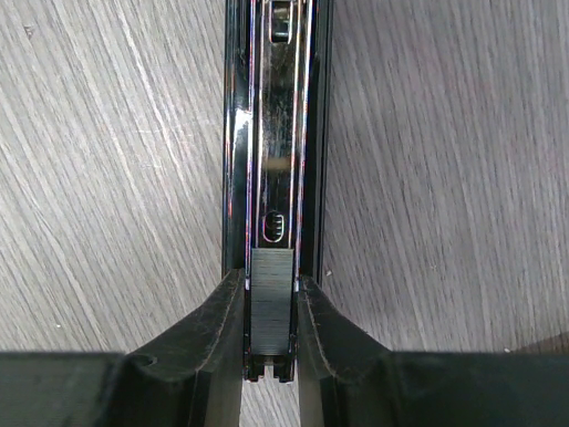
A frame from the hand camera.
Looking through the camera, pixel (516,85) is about 0.147 m away.
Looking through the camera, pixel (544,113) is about 0.149 m away.
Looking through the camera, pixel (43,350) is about 0.164 m away.
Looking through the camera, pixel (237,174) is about 0.127 m away.
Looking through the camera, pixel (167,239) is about 0.155 m away.
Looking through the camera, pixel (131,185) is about 0.149 m away.
